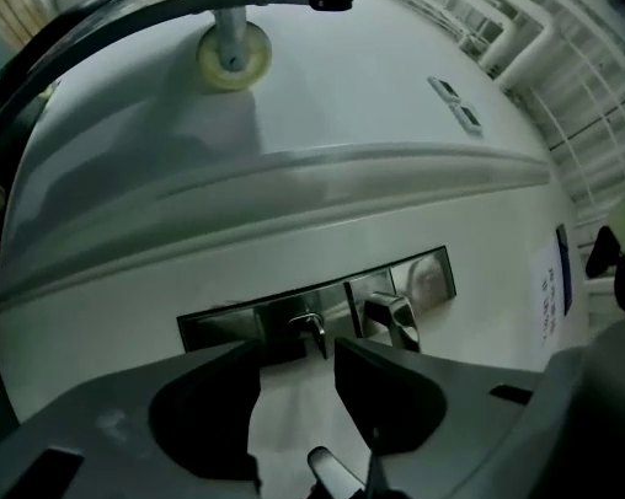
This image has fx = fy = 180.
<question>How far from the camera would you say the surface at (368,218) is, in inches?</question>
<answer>About 8.2 inches</answer>
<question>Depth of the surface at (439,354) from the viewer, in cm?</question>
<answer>About 20.0 centimeters</answer>
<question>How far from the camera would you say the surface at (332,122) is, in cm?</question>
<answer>About 26.5 centimeters</answer>
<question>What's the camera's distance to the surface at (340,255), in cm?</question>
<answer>About 19.5 centimeters</answer>
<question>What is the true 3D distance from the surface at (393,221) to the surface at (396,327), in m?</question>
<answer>About 0.128 meters</answer>
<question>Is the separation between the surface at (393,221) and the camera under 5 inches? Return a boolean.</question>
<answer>False</answer>
